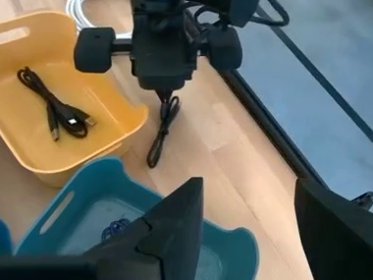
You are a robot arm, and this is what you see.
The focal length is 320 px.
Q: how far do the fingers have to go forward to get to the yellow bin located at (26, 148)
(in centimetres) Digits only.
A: 26.0
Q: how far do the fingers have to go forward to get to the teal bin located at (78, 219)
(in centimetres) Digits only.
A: 20.3
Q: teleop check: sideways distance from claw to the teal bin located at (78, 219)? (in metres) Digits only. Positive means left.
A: 0.171
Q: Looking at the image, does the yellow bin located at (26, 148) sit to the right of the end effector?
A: No
